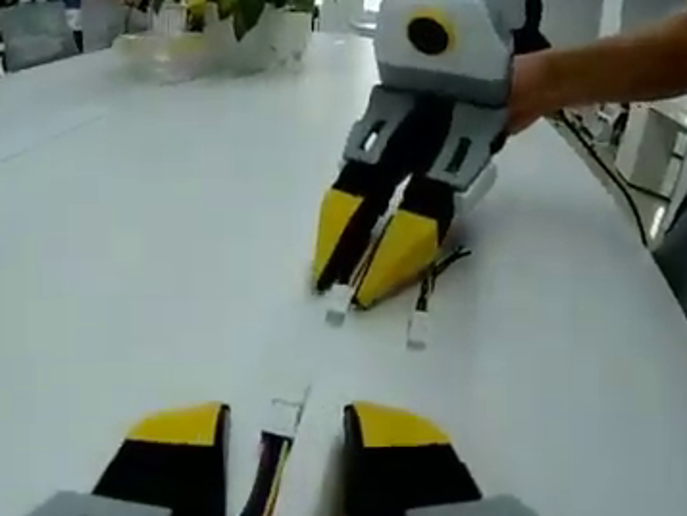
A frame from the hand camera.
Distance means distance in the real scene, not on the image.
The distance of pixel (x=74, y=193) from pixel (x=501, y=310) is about 28.9 centimetres.
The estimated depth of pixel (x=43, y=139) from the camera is 32.5 centimetres.
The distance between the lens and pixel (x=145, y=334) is 15.7 centimetres.
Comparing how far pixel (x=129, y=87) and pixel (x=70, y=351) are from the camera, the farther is pixel (x=129, y=87).
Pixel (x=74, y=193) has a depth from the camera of 24.4 centimetres.
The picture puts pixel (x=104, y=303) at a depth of 16.6 centimetres.
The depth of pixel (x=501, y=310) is 20.2 centimetres.
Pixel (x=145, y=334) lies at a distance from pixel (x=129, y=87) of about 53.3 centimetres.
